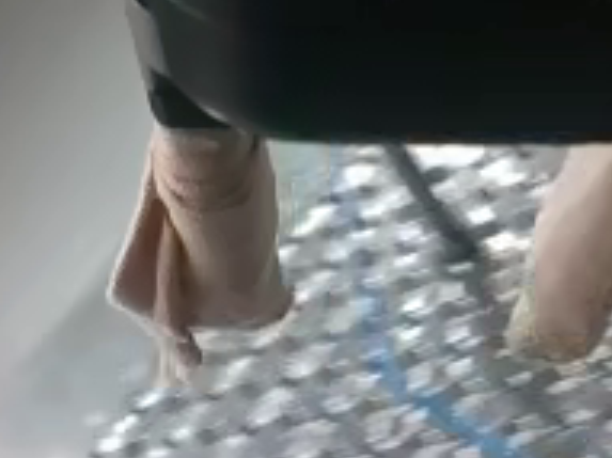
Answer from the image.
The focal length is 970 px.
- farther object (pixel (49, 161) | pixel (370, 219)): pixel (49, 161)
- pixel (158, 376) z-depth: 0.3 meters
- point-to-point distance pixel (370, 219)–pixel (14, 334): 1.2 meters
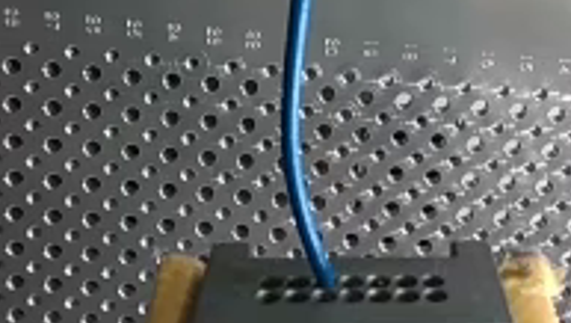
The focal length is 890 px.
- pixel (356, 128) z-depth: 0.5 meters
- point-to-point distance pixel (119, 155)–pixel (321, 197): 0.1 meters
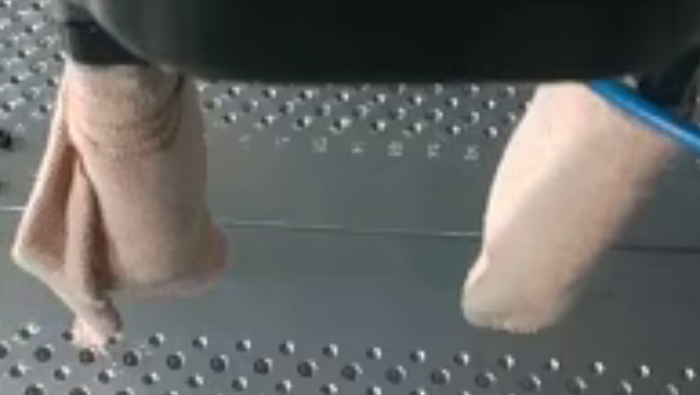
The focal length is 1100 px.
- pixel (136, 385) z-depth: 0.5 meters
